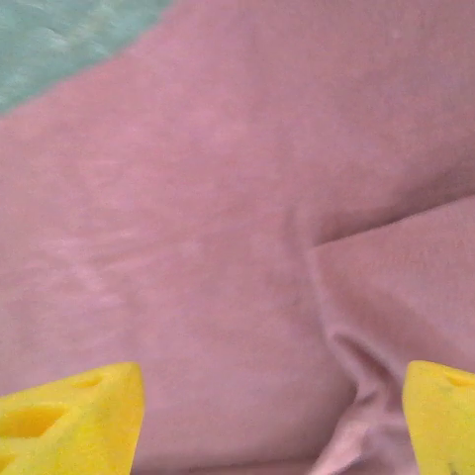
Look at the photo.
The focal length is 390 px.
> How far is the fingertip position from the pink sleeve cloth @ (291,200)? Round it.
about 4 inches
